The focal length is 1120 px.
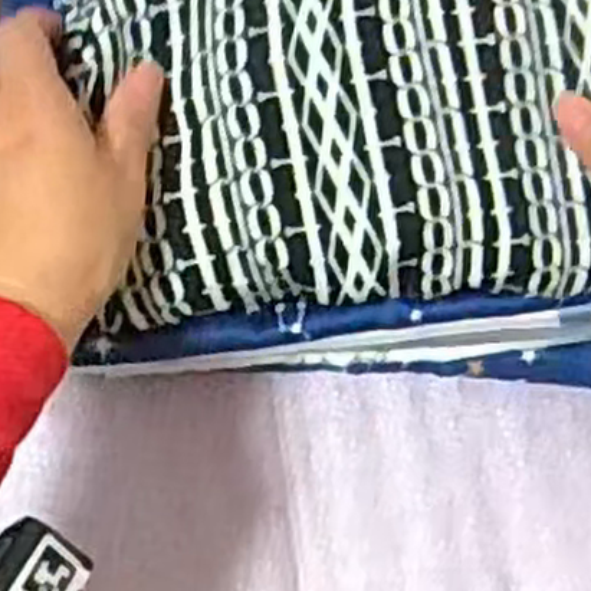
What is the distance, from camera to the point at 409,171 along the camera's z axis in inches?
16.60

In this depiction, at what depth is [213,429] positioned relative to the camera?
536mm

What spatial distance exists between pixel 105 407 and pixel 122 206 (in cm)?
16.1

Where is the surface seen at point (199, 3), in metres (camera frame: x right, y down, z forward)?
(-0.037, -0.113, 0.429)

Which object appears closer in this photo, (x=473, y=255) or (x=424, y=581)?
(x=473, y=255)

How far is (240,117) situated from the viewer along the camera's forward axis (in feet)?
1.379

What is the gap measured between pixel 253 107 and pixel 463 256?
9.8 cm

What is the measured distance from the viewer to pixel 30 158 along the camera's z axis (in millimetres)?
392

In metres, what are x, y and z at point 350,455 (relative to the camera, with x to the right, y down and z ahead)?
(0.026, 0.074, 0.530)

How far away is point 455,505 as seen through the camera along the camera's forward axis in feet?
1.705

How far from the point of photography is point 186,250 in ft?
1.376

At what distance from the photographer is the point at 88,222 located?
38.7 centimetres

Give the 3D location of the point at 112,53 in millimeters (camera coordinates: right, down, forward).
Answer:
(-70, -92, 426)

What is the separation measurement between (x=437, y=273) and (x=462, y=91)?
0.232 ft

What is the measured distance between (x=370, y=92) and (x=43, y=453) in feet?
0.745

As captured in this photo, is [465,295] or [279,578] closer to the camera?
[465,295]

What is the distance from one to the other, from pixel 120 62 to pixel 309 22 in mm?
74

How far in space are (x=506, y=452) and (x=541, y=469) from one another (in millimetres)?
18

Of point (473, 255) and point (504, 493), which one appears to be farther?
point (504, 493)

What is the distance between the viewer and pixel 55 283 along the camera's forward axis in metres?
0.376

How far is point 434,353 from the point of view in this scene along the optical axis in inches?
20.73
